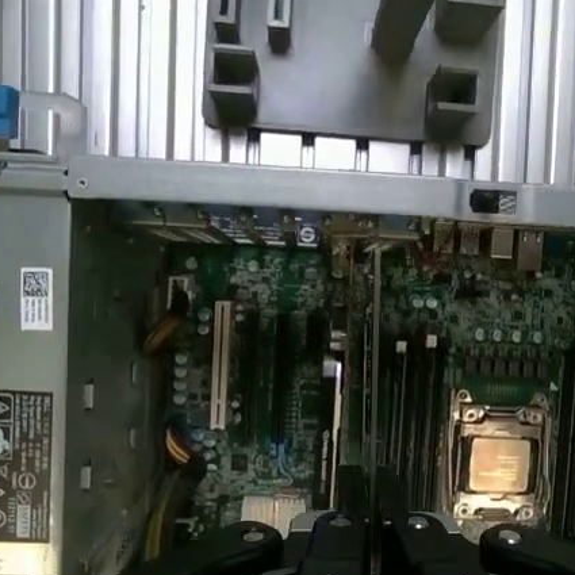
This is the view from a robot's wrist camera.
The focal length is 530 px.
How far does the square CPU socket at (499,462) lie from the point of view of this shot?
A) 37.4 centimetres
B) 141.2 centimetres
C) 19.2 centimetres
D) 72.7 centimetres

A

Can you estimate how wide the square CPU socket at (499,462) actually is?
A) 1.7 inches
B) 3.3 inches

A

